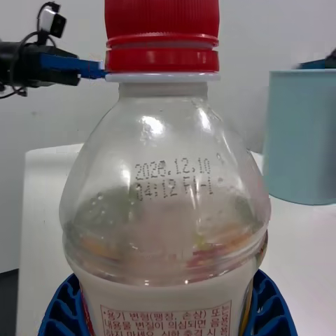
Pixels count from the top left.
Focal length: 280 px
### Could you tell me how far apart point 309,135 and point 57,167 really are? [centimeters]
~58.0 centimeters

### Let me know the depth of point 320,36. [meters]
~1.956 meters

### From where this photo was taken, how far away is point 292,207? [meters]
~0.469 meters

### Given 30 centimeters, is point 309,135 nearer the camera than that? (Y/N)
N

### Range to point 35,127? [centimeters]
~128.6 centimeters

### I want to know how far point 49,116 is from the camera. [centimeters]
~129.8 centimeters

